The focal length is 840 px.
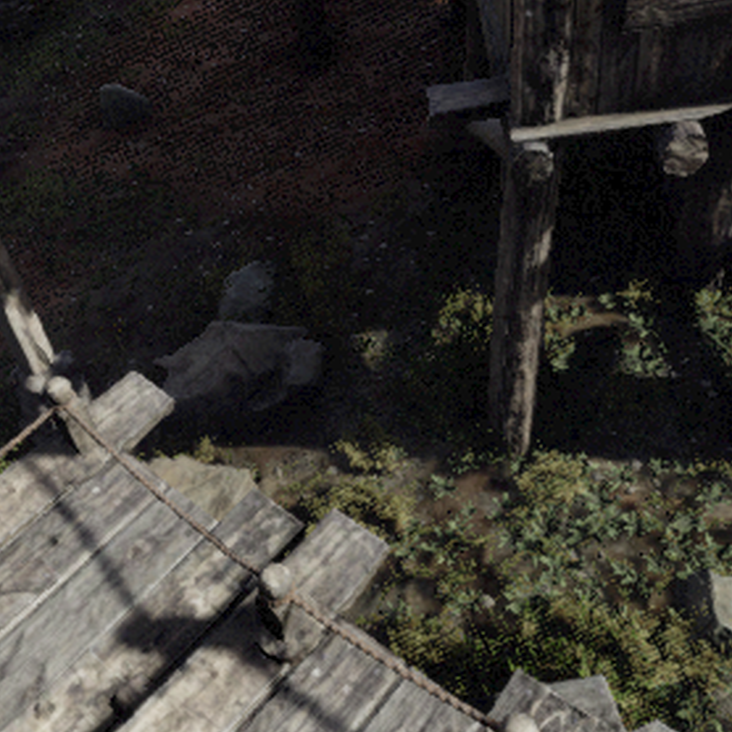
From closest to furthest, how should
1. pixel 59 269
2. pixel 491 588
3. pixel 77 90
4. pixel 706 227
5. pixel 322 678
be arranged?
1. pixel 322 678
2. pixel 491 588
3. pixel 706 227
4. pixel 59 269
5. pixel 77 90

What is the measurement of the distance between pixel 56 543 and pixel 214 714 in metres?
1.81

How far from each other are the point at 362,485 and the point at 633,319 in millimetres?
3576

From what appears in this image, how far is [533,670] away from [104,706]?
3.16m

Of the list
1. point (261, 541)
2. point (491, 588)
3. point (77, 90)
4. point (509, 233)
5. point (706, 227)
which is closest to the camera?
point (261, 541)

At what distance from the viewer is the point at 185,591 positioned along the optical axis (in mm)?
5828

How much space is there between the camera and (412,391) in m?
9.08

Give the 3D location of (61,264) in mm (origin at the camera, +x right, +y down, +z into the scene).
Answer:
(-4449, -1503, 11792)

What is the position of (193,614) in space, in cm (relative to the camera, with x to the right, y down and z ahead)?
(-117, 161, 571)

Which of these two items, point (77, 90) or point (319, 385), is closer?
point (319, 385)

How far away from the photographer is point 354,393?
9363 mm

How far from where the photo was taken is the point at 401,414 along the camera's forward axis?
355 inches

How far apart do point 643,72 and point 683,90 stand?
0.33 meters

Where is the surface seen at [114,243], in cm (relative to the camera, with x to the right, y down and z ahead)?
(-374, -184, 1200)

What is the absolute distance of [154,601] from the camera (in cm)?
578

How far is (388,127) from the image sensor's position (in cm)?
1302

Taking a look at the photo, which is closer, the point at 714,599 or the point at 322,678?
the point at 322,678

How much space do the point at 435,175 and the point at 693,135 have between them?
6163 mm

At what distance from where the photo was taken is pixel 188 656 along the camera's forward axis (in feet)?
18.0

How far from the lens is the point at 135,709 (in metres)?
5.21

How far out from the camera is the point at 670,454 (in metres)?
8.41

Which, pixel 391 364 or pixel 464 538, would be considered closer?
pixel 464 538

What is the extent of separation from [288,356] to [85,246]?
4.53 m
